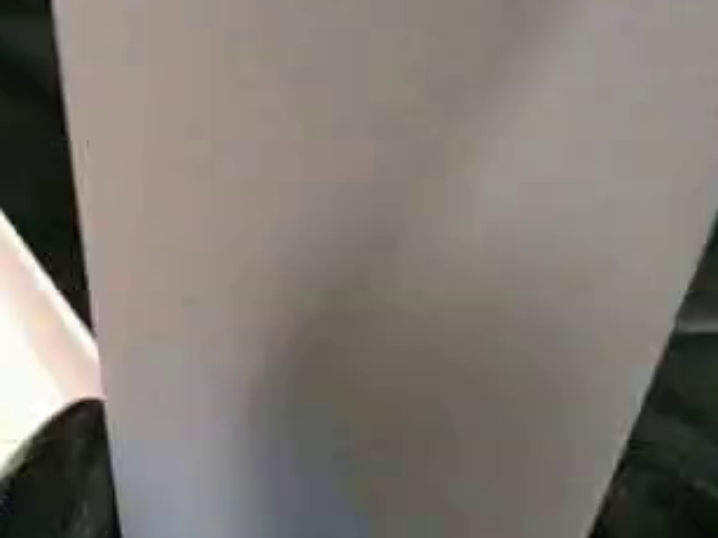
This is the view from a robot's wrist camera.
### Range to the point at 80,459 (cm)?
approx. 7.6 cm

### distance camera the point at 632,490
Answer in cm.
approx. 8.2 cm

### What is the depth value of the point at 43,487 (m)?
approx. 0.072 m

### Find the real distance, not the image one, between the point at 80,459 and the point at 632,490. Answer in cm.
approx. 4.8 cm

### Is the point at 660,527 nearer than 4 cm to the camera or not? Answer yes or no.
no

